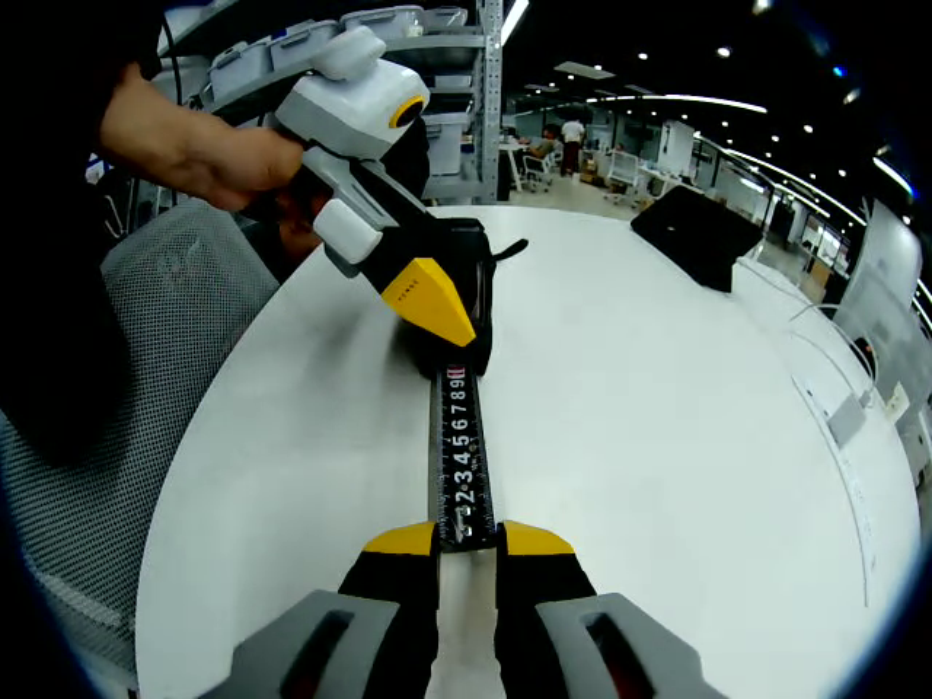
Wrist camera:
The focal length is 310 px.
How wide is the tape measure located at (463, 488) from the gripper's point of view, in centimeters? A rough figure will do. about 2 cm
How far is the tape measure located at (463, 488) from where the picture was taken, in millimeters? about 121 mm
